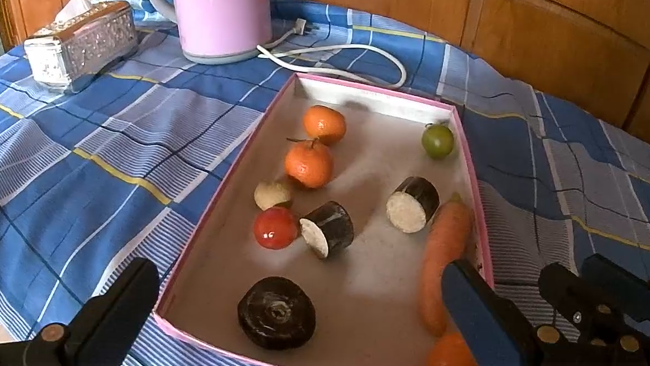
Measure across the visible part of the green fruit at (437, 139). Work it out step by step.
True size ≈ 3.4 cm
Edges: (437, 124), (437, 159)
Apparent size = 159 - 124 = 35 px
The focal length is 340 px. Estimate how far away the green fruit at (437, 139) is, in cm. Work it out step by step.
Distance from the camera = focal length × true size / apparent size = 340 × 3.4 / 35 = 33.0 cm
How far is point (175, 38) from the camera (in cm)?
57.2
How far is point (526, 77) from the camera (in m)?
0.495
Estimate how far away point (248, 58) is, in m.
0.484
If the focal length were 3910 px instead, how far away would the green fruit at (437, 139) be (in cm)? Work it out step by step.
Distance from the camera = focal length × true size / apparent size = 3910 × 3.4 / 35 = 379.8 cm
